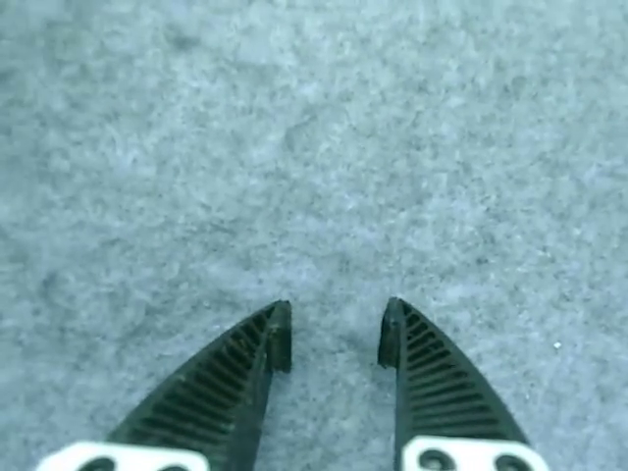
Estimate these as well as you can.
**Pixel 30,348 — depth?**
11.3 cm

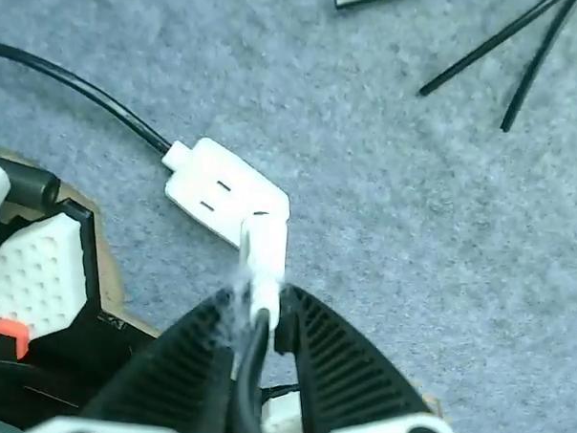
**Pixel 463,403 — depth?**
25.4 cm

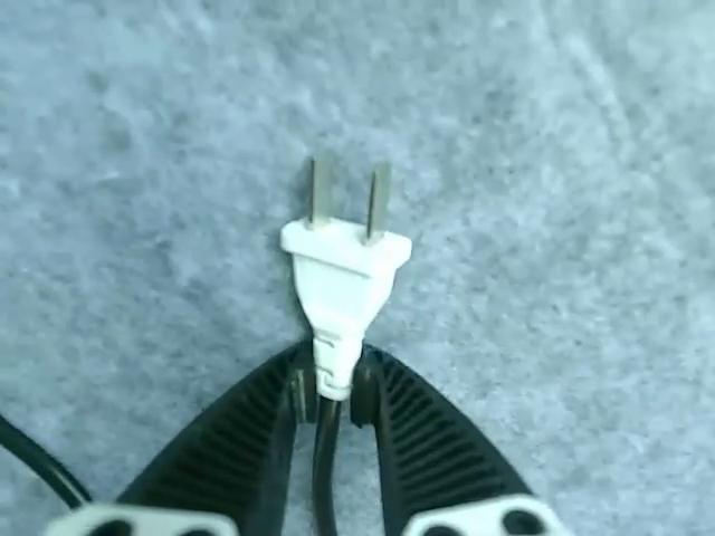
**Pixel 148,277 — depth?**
10.8 cm

